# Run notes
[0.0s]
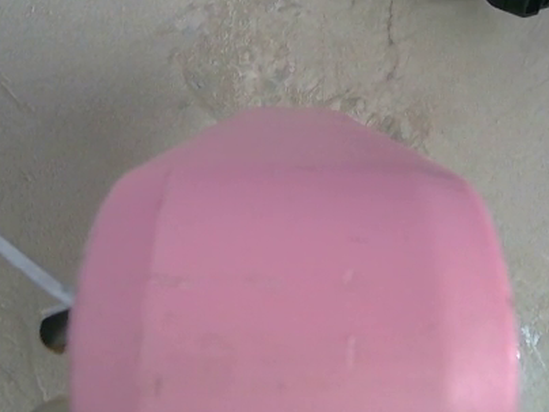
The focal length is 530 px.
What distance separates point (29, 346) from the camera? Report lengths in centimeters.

Approximately 19.2 cm

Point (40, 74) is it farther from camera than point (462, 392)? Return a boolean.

True

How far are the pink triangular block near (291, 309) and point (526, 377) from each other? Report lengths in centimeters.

Approximately 23.7 cm

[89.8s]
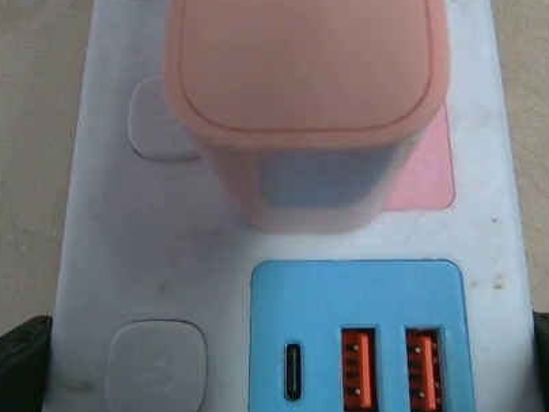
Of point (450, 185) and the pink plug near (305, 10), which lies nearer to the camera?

The pink plug near (305, 10)

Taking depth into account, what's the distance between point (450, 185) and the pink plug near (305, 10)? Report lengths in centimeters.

Approximately 5.0 cm

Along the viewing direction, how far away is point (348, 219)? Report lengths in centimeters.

Approximately 7.8 cm

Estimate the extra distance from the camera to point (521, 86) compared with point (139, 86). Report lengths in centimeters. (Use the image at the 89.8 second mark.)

Approximately 5.0 cm

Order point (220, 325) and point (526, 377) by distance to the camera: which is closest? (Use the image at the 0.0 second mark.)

Point (220, 325)

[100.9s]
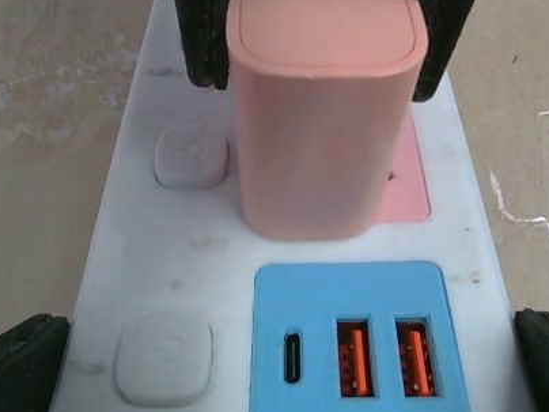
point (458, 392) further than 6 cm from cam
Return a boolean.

True

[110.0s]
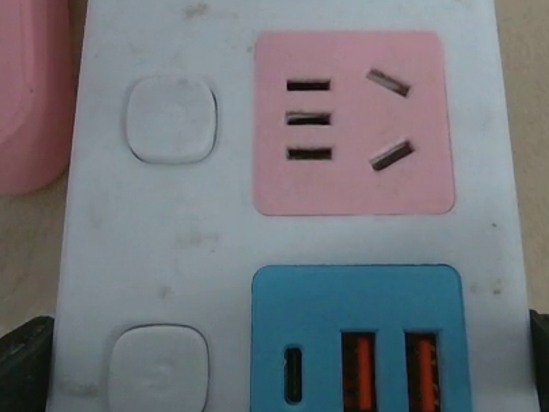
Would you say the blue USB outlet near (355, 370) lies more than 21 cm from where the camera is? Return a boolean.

False

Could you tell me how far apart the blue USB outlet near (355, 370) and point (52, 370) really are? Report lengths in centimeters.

Approximately 4.9 cm

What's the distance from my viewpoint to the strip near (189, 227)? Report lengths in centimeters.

Approximately 9.1 cm

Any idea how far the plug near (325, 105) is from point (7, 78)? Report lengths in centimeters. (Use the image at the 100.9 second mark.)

Approximately 23.5 cm

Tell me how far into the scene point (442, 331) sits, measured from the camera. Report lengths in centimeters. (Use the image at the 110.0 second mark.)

Approximately 8.5 cm

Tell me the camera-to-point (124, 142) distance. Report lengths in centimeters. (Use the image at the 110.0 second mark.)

Approximately 9.4 cm

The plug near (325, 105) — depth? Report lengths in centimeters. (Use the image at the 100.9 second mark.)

Approximately 7.0 cm

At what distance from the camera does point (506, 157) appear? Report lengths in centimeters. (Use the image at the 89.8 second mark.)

Approximately 9.1 cm

